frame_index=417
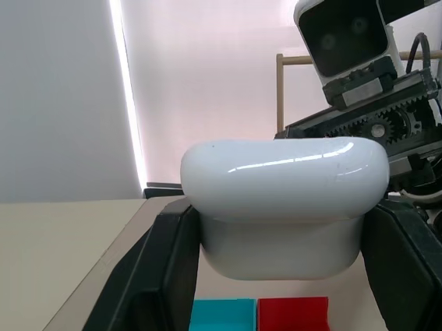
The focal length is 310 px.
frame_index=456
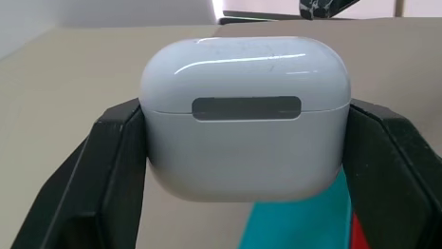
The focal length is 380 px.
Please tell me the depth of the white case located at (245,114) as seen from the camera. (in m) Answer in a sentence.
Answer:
The white case located at (245,114) sits 0.086 metres from the camera.
